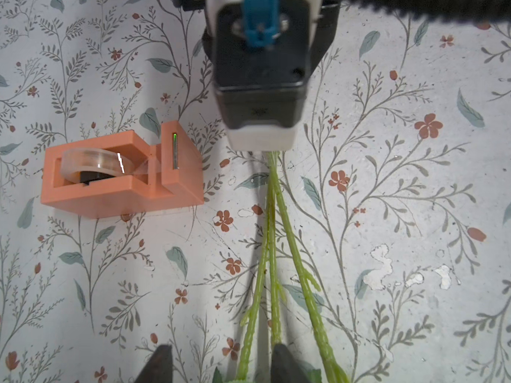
Query: In standard pixel coordinates, does the tape roll at (80,159) have a larger x-coordinate than the orange dispenser at (164,181)?
Result: no
Query: Suppose the tape roll at (80,159) and the orange dispenser at (164,181) swapped spots. In the image, which side of the tape roll at (80,159) would the orange dispenser at (164,181) then be on: right or left?
Result: left
